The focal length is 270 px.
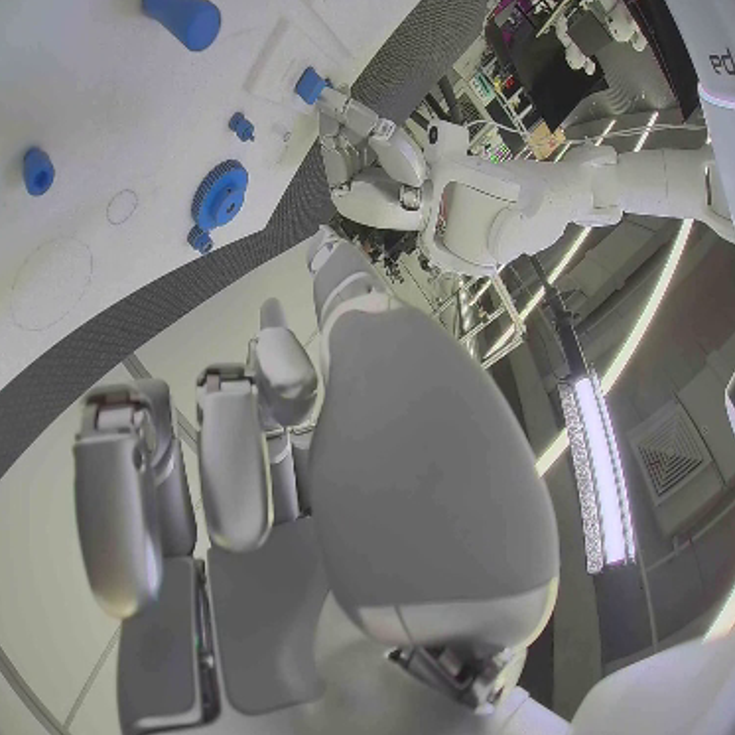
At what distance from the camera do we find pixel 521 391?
234.8 cm

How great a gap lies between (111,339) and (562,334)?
890 mm

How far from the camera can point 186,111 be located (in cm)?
11.1

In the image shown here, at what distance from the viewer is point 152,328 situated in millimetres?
265

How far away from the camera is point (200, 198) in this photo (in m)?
0.180

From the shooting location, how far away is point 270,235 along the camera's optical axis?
44.2cm

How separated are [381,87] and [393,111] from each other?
15.1cm

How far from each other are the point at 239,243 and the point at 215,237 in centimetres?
8.5

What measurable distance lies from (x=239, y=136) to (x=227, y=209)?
6.4 centimetres

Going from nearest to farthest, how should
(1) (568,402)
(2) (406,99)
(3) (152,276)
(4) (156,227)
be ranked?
(4) (156,227), (3) (152,276), (2) (406,99), (1) (568,402)

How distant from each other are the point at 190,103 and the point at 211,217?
0.335 ft

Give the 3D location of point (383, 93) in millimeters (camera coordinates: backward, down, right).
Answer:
(-343, -357, 34)

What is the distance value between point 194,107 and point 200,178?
0.065 metres

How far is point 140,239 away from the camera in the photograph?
0.153 metres

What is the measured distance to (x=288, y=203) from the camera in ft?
1.299

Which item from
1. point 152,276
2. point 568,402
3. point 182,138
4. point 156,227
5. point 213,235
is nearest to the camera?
point 182,138

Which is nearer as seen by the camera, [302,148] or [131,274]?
[131,274]

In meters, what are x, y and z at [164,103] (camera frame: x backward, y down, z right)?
(-0.093, -0.123, -0.115)

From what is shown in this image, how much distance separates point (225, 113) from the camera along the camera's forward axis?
0.465 ft

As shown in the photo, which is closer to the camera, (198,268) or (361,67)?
(361,67)

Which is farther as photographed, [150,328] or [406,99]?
[406,99]

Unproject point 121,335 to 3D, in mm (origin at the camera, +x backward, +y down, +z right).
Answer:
(-208, -25, -265)

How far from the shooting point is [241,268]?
0.431 m
